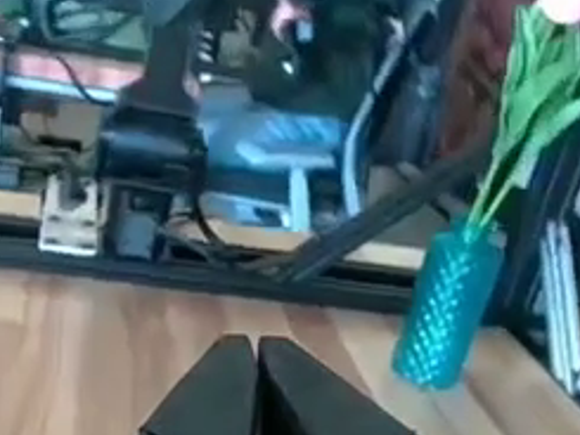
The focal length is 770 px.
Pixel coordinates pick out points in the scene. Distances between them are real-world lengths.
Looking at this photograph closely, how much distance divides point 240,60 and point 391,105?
48.6 cm

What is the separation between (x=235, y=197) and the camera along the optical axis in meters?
2.09

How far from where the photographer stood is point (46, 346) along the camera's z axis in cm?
53.3

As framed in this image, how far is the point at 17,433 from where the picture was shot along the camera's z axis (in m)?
0.44

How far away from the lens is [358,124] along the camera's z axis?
6.865 feet

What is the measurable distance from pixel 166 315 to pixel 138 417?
14.6 cm

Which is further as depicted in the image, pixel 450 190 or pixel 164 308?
pixel 450 190

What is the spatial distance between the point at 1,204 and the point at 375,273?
0.38 meters

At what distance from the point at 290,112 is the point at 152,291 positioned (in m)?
1.40

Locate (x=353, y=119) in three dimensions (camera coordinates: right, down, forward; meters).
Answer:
(0.161, -0.259, 2.083)

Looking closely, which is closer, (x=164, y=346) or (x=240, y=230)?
(x=164, y=346)

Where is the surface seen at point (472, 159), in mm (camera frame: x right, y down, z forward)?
(153, -49, 685)

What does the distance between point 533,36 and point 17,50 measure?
132.3 cm

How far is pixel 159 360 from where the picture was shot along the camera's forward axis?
0.56 m

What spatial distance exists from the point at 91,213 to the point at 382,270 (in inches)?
11.45

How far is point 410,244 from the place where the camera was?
86.2 centimetres

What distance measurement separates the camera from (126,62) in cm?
168.2

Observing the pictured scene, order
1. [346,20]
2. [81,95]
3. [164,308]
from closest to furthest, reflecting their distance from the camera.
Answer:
[164,308] < [81,95] < [346,20]

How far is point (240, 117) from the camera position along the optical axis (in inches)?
78.78

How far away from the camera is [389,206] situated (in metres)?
0.70

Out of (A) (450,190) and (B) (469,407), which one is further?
(A) (450,190)

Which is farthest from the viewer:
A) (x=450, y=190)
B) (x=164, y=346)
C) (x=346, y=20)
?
(x=346, y=20)

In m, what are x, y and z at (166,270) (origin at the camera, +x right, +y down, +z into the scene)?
(-0.110, 0.047, 0.672)
